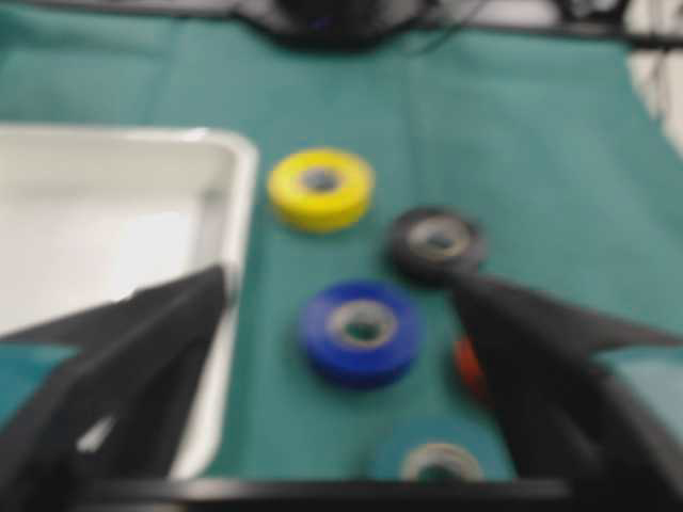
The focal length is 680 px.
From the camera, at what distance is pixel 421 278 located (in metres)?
0.47

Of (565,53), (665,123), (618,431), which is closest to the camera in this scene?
(618,431)

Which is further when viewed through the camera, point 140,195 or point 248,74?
point 248,74

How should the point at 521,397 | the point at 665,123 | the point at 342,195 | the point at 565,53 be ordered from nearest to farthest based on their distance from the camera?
the point at 521,397 → the point at 342,195 → the point at 665,123 → the point at 565,53

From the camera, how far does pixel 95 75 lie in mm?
654

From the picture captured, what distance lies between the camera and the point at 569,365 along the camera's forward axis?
0.342 feet

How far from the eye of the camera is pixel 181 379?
137mm

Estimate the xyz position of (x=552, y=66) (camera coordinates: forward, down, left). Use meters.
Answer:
(0.727, -0.199, -0.239)

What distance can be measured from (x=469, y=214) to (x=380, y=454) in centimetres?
23.4

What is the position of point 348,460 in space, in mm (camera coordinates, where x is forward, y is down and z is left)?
(370, 114, -10)

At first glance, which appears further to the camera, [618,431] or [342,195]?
[342,195]

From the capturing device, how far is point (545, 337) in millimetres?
113

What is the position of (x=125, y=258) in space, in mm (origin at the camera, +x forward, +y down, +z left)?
(470, 5, 141)

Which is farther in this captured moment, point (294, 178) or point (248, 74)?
point (248, 74)

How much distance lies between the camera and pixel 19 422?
0.291 ft

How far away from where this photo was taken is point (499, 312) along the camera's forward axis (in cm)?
13.4

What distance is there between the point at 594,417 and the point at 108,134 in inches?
18.24

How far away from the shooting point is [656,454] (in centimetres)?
8.8

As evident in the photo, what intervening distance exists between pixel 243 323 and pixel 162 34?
16.51 inches

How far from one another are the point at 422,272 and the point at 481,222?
0.304ft

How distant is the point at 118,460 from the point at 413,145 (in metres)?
0.51

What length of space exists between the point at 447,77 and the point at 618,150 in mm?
185

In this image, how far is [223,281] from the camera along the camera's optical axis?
15.4 centimetres
